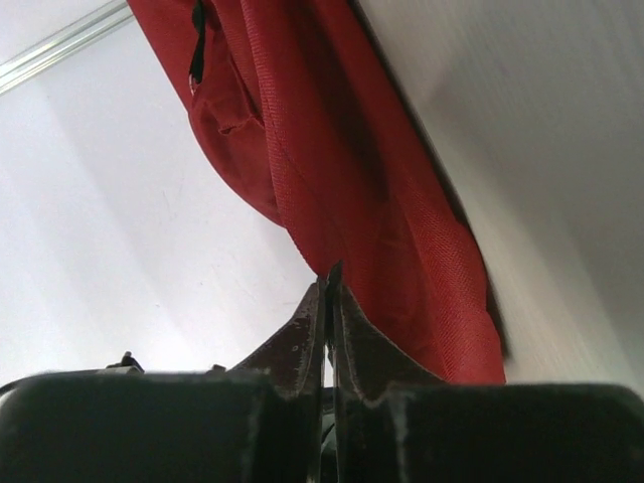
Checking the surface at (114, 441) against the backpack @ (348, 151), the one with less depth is the surface at (114, 441).
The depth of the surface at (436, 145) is 5.2 inches.
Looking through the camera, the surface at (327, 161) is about 5.9 inches away.
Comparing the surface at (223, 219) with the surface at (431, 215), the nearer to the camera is the surface at (431, 215).
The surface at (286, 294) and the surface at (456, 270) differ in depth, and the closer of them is the surface at (456, 270).
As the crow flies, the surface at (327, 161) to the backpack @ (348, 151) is 0.4 inches.
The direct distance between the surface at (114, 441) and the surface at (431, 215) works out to 5.1 inches.
